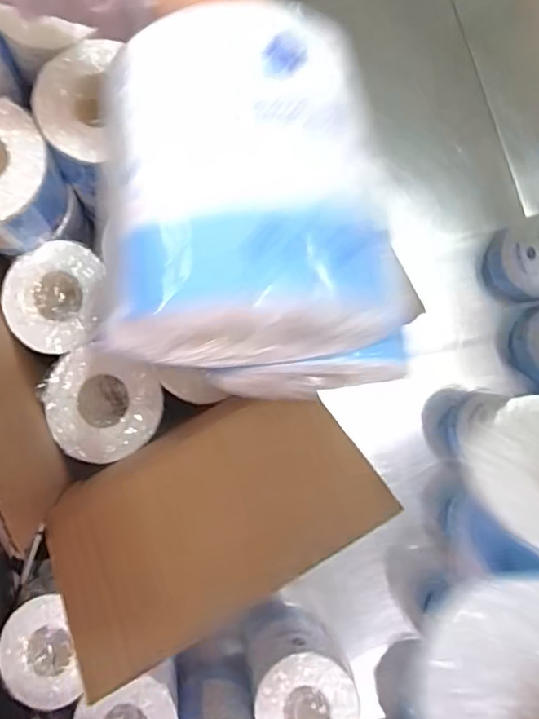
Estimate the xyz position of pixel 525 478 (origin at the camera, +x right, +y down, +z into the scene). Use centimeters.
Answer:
(10.7, 4.5, 28.6)

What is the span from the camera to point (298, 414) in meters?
0.377

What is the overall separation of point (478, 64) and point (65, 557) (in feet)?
2.552

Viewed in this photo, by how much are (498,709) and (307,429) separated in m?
0.174

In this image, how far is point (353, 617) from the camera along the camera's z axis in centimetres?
73.4

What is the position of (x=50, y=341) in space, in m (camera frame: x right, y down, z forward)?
(-0.195, -0.021, 0.464)

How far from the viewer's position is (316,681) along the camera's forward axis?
0.621 m

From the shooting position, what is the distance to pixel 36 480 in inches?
17.21

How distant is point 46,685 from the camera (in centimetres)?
57.6

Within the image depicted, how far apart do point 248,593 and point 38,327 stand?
274 millimetres

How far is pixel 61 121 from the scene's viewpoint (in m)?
0.359

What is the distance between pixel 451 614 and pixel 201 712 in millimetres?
472

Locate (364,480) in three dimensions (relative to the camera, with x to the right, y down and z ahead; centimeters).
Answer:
(4.8, 6.0, 35.0)

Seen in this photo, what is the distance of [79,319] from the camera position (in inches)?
18.40

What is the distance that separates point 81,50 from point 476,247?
57.4 centimetres

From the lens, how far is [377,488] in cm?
34.7

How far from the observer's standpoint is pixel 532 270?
68.6 cm
